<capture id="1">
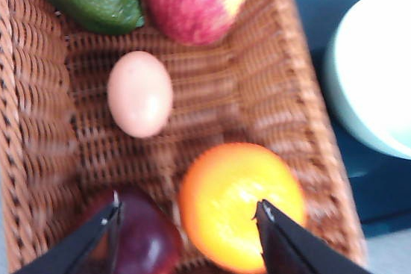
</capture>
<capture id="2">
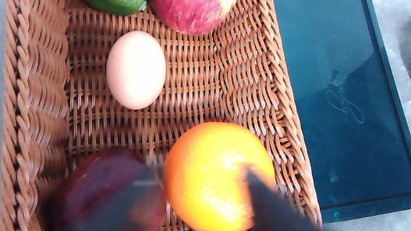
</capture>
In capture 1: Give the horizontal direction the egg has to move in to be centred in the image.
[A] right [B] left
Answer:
[A]
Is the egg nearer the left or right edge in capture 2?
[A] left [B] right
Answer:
[A]
